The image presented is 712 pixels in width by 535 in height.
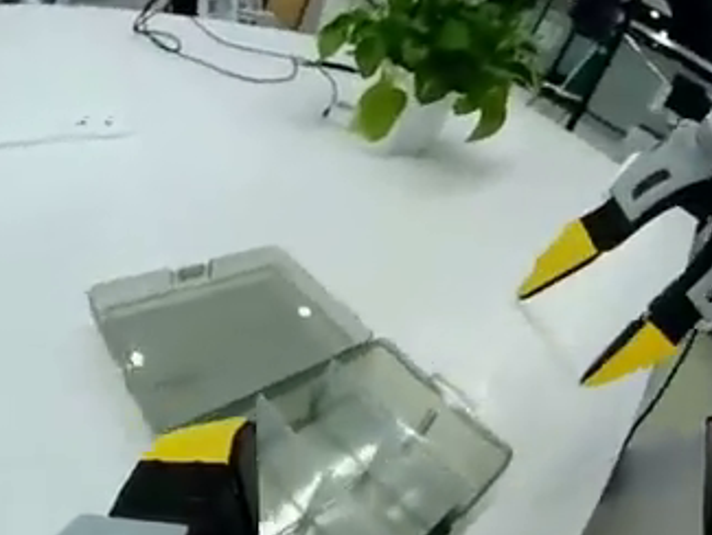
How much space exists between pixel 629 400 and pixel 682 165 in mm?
316

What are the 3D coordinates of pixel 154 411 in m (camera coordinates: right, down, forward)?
(-0.109, 0.075, 0.219)

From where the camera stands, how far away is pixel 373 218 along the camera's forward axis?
52.9 centimetres

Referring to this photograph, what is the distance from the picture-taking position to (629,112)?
4.625 meters

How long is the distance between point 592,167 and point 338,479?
4.403 ft

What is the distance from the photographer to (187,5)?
7.486 ft

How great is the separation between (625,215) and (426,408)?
17.3cm

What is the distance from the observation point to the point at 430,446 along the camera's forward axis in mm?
291

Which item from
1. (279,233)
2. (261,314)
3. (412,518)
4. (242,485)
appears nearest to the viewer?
(242,485)

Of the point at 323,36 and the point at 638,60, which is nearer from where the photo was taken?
the point at 323,36

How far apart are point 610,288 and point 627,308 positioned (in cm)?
4.4

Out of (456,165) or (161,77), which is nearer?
(161,77)

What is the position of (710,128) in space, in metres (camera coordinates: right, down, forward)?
(0.165, -0.065, 0.163)

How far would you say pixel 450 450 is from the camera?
0.278 meters

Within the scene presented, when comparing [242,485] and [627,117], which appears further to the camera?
[627,117]

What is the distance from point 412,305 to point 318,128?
15.19 inches

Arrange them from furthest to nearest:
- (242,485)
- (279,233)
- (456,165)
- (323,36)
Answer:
1. (456,165)
2. (323,36)
3. (279,233)
4. (242,485)

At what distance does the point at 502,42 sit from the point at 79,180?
1.897 feet

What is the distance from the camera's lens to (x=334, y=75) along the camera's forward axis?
0.969m

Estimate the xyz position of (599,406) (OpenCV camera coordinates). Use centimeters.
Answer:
(22.3, 14.0, 38.3)

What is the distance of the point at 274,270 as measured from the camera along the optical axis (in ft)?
1.175

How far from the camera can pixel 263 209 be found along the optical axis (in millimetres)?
464

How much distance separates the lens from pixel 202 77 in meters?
0.695
